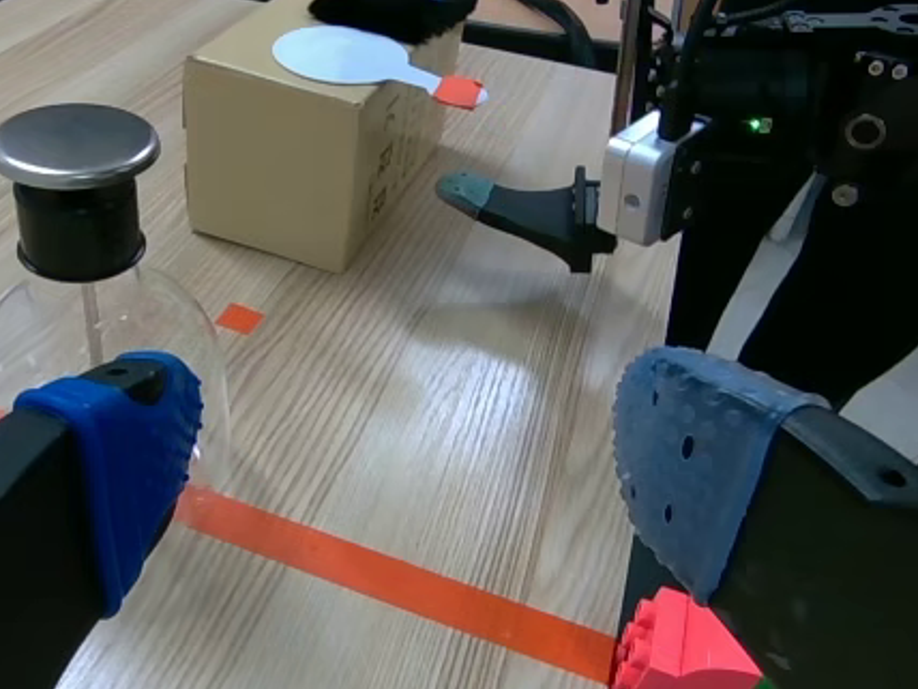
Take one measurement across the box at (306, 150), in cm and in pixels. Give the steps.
Physical size ≈ 12.9 cm
Endpoints: (224, 33), (366, 236)
Size in pixels = √((366 - 224)² + (236 - 33)²) = 248 px
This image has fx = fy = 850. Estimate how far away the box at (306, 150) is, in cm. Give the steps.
Depth = focal length × physical size / size in pixels = 850 × 12.9 / 248 = 44.2 cm
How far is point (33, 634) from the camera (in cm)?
9.5
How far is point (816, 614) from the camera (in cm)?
9.0
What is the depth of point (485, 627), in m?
0.309
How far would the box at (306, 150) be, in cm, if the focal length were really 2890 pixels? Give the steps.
Depth = focal length × physical size / size in pixels = 2890 × 12.9 / 248 = 150.3 cm
